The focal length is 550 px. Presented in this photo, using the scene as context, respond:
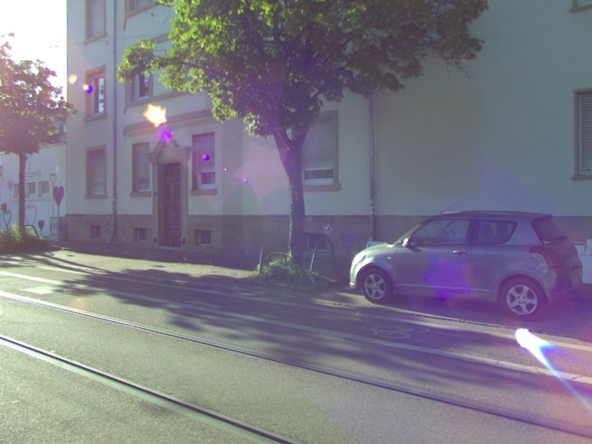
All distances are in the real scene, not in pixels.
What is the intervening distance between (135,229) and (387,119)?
1052cm

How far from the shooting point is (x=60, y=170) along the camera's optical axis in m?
24.0

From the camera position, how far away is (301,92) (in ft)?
34.6

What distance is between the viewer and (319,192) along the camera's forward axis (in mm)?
14612

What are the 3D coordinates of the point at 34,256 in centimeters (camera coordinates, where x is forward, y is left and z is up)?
(2004, 958, -122)

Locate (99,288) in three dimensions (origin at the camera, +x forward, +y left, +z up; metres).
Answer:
(11.56, 4.12, -1.35)

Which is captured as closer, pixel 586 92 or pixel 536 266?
pixel 536 266

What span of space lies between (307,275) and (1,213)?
74.5 feet

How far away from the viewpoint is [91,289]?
36.7 feet

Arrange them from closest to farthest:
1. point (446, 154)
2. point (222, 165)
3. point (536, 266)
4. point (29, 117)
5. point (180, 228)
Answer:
point (536, 266), point (446, 154), point (222, 165), point (180, 228), point (29, 117)

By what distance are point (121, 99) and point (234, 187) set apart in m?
7.35

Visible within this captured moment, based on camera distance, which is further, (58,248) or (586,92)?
(58,248)

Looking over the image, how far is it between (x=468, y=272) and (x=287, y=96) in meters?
4.55

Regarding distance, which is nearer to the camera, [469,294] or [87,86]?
[469,294]

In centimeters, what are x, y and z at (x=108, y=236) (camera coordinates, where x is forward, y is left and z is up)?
(2142, 733, -51)

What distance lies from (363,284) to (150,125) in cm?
1143

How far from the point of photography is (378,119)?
1344cm

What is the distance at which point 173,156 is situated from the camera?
1812 centimetres

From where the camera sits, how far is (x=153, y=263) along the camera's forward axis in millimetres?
16621

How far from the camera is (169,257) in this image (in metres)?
17.5

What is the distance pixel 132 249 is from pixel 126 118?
4.63 m

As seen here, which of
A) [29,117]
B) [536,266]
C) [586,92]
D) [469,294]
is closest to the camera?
[536,266]

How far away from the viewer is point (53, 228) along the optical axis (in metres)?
23.8
